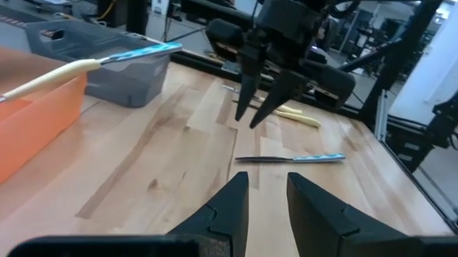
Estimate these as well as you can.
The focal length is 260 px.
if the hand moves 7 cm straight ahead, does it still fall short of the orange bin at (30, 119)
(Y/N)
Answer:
Y.
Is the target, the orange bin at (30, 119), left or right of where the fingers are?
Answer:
left
